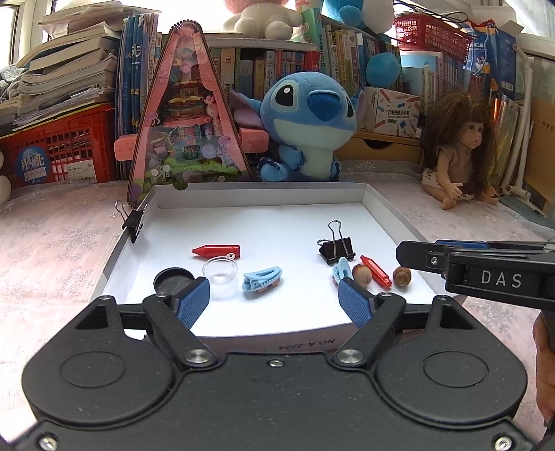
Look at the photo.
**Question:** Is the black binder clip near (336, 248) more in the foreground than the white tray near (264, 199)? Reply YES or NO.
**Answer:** YES

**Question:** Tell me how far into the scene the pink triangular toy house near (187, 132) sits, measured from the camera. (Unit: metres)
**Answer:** around 0.318 m

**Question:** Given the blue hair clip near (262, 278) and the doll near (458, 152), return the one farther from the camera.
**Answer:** the doll

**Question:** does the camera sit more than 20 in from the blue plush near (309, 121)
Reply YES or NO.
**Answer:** NO

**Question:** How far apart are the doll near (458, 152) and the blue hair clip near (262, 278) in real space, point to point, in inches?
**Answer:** around 18.8 in

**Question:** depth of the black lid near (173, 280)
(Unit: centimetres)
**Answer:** around 19.6 cm

